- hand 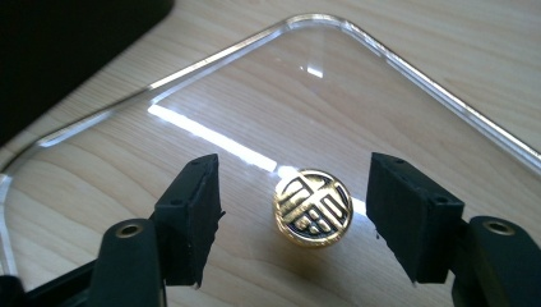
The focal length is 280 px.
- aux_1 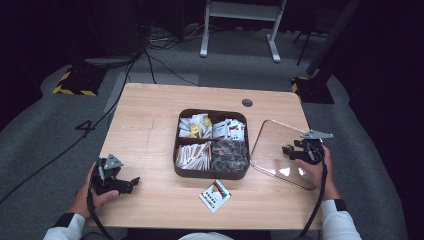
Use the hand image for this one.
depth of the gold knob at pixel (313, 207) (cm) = 13.5
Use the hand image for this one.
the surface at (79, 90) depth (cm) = 17.7
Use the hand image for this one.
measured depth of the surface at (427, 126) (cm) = 17.2
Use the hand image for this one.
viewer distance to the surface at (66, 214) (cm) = 13.7
